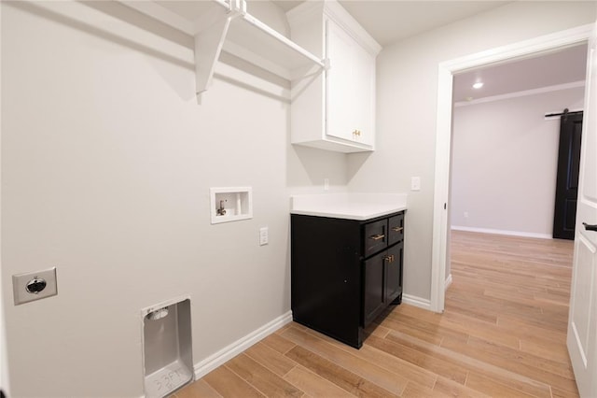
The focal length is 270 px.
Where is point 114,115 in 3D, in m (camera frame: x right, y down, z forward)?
(-0.82, -0.37, 1.19)

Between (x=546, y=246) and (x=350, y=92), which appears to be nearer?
(x=350, y=92)

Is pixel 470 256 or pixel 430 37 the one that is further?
pixel 470 256

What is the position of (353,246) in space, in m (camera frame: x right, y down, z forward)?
(0.36, 0.31, 1.77)

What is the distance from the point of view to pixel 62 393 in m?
1.09

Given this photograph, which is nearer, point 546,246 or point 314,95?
point 314,95

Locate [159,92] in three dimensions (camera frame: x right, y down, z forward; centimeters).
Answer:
(-69, -53, 134)

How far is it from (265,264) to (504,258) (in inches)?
142

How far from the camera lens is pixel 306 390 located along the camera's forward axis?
146cm

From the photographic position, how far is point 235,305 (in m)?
1.75

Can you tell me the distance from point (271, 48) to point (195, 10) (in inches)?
20.2

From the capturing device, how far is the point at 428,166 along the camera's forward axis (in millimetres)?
2301

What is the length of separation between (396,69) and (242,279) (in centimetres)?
222

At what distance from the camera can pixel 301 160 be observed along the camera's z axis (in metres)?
2.22

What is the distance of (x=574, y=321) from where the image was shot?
5.28 ft

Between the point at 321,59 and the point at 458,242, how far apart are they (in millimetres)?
4252

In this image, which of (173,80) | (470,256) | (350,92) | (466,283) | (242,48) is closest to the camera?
(173,80)

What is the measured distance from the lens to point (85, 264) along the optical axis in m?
1.14

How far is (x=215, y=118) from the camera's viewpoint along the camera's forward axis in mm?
1588

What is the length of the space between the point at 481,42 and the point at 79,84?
2578 millimetres

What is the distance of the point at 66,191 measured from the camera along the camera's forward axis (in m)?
1.08

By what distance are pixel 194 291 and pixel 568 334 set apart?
2.35 metres

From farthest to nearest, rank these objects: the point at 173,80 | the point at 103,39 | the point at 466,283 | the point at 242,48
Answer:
the point at 466,283 → the point at 242,48 → the point at 173,80 → the point at 103,39
